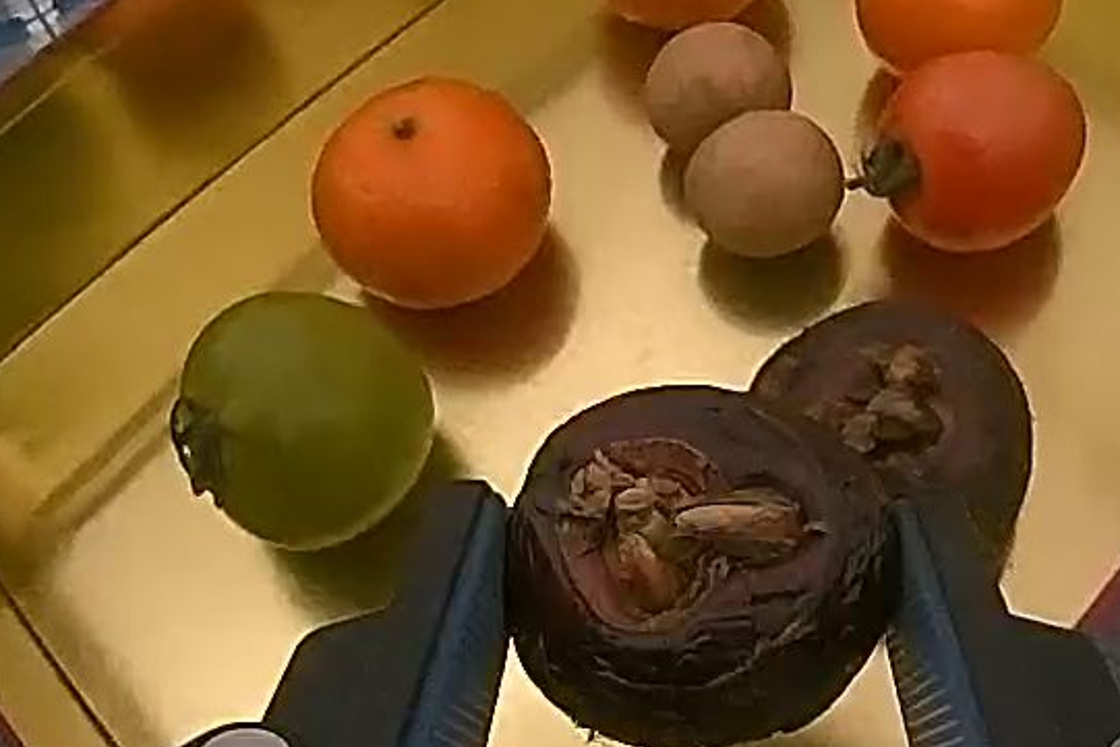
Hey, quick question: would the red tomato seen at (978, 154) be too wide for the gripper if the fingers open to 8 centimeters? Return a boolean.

False

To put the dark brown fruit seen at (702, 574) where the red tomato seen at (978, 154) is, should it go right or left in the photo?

right

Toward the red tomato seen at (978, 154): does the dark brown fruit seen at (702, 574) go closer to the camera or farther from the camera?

farther

